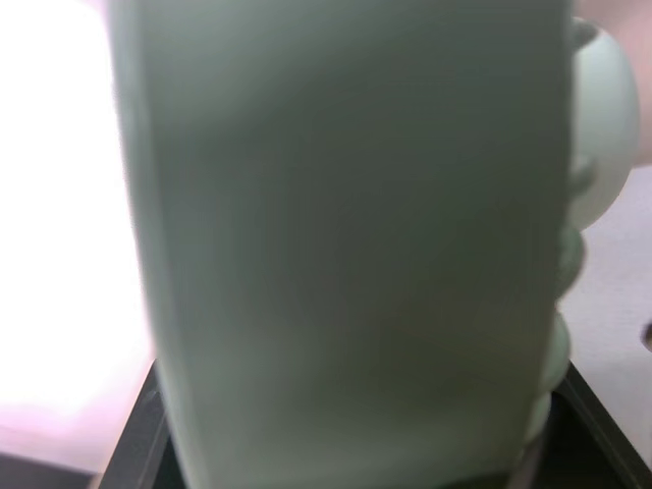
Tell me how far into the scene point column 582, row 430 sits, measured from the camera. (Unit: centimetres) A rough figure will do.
about 7 cm
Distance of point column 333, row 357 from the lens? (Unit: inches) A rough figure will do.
about 2 in
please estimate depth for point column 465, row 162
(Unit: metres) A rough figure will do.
about 0.05 m
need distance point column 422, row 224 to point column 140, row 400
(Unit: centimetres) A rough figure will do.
about 6 cm
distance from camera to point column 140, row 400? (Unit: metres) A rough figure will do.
about 0.07 m
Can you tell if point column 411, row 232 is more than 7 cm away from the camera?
no
